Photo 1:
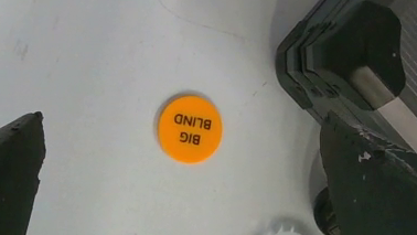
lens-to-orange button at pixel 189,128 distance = 34.6cm
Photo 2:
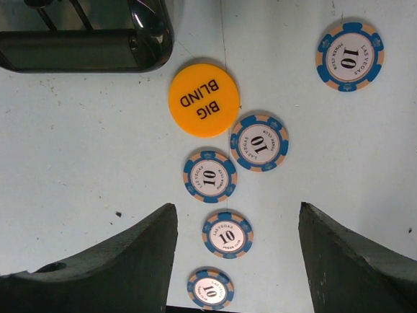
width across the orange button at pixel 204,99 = 4.9cm
